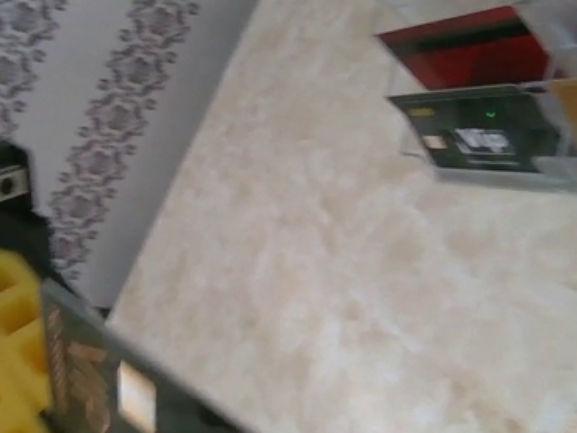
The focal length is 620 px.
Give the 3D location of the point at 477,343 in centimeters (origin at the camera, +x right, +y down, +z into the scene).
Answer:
(9.3, 6.3, 30.4)

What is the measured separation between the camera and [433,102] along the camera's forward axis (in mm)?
311

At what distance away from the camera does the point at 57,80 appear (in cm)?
66.9

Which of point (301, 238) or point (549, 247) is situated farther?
point (301, 238)

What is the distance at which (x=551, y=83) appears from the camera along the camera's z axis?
25.1 cm

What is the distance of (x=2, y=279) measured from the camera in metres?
0.146

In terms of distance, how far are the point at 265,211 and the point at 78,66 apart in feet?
1.018

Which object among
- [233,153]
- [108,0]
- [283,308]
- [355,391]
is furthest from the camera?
[108,0]

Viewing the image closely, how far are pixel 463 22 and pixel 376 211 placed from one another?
14.9cm

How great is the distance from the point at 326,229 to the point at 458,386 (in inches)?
6.38

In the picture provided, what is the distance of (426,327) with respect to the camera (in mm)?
334

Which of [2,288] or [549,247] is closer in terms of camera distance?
[2,288]

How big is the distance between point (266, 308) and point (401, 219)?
140 mm

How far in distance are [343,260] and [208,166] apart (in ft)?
0.876

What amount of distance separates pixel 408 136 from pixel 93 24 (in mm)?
423

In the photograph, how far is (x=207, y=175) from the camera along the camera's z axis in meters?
0.626

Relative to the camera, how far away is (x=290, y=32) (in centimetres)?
57.8

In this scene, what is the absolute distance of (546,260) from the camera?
28.9 cm

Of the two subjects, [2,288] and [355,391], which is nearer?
[2,288]

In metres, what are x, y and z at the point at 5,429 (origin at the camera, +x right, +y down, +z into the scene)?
(-0.057, 0.043, 0.119)

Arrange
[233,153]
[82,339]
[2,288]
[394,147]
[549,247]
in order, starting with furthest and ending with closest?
[233,153] > [394,147] > [549,247] > [2,288] > [82,339]

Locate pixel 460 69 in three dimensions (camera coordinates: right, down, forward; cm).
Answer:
(8.3, -7.1, 30.6)

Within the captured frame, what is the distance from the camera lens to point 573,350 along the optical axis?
0.265 m
